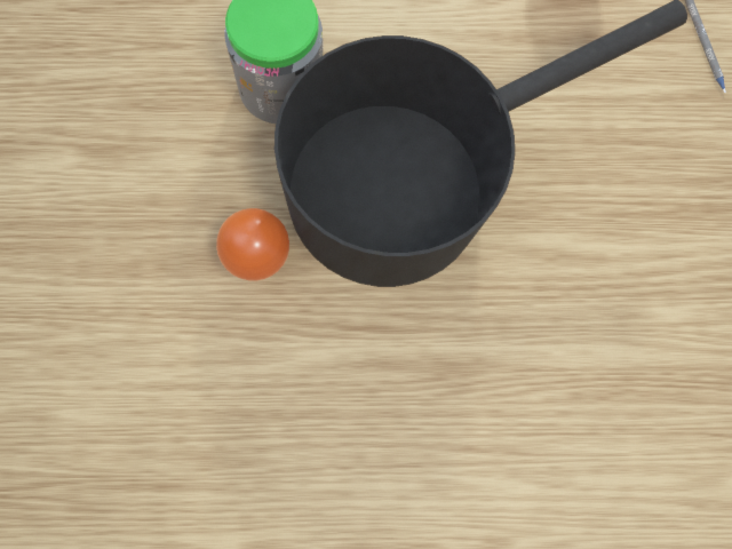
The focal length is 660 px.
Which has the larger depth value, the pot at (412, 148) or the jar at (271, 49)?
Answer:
pot
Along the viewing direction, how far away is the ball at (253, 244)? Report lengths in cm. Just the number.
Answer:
56.7
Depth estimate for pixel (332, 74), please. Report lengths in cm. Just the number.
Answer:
59.2
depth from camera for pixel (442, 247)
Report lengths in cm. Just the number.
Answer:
52.2
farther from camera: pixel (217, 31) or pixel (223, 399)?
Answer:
pixel (217, 31)
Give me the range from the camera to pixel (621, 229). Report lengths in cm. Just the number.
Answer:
65.6
